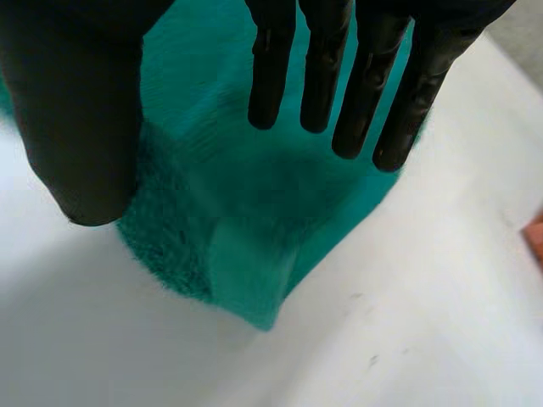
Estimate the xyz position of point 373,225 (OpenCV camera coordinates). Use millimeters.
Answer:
(71, 17, 227)

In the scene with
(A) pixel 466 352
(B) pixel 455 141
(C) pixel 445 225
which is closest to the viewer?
(A) pixel 466 352

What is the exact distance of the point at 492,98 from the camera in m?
0.449

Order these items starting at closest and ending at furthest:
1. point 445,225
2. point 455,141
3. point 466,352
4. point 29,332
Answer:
point 29,332, point 466,352, point 445,225, point 455,141

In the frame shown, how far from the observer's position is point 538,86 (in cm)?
54.1

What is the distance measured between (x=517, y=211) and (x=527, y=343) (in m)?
0.137

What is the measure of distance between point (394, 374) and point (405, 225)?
0.338 ft

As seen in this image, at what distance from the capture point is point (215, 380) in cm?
14.3

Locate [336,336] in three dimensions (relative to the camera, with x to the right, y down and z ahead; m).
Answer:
(0.036, 0.072, 0.177)

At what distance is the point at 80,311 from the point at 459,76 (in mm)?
485

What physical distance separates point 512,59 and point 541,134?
15.9 cm

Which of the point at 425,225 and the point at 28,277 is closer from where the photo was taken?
the point at 28,277

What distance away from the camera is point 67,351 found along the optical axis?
0.415 ft

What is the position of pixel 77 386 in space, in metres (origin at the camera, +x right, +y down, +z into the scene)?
(-0.071, 0.069, 0.124)

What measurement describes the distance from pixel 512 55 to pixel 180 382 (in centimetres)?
68.0

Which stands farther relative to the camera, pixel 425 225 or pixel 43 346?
pixel 425 225

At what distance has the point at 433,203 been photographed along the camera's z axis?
269mm

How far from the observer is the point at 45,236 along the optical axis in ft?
0.454

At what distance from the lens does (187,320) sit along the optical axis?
0.148 meters

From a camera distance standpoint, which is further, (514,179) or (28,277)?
(514,179)

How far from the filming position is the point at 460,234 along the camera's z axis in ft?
0.869

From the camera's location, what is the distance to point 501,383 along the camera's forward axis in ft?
0.693

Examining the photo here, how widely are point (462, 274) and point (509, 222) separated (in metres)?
0.108
